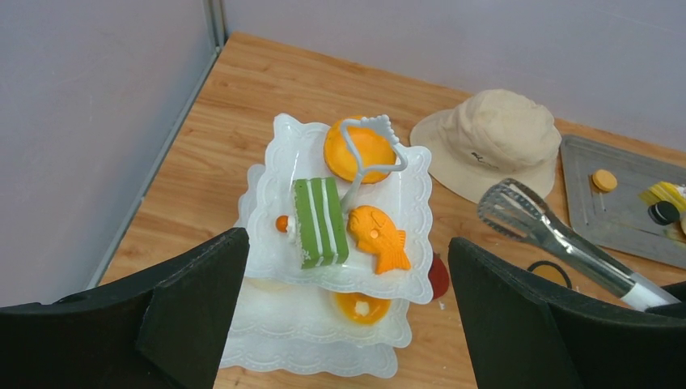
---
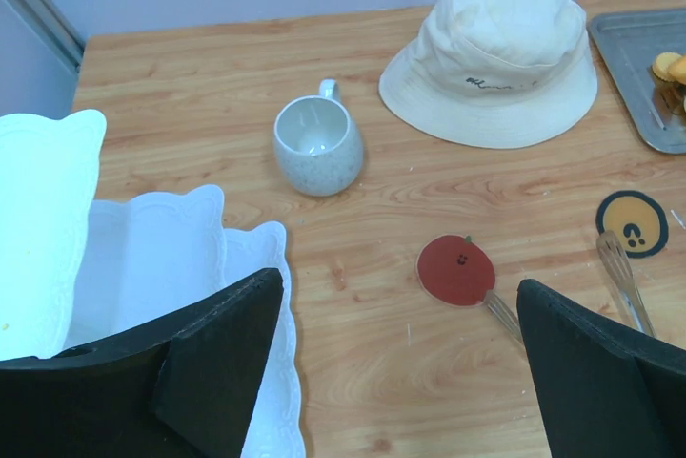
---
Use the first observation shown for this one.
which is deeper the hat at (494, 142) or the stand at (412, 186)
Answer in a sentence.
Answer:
The hat, it's more distant.
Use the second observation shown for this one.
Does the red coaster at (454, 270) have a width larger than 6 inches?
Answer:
no
